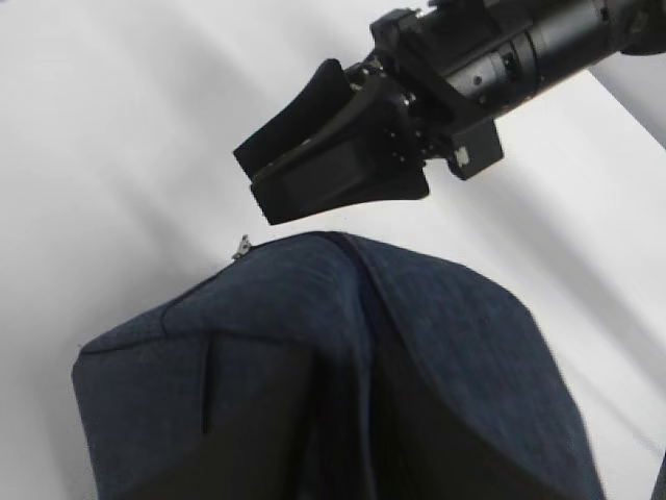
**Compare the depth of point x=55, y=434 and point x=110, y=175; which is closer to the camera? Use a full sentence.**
Between point x=110, y=175 and point x=55, y=434, the nearer to the camera turns out to be point x=55, y=434.

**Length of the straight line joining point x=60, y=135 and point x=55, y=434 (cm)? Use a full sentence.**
The distance of point x=60, y=135 from point x=55, y=434 is about 17.6 centimeters.

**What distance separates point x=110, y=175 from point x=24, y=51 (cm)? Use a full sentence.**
Taking depth into account, point x=110, y=175 and point x=24, y=51 are 10.3 centimeters apart.

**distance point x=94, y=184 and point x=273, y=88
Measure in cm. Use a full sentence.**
Point x=94, y=184 and point x=273, y=88 sit about 15.8 centimeters from each other.

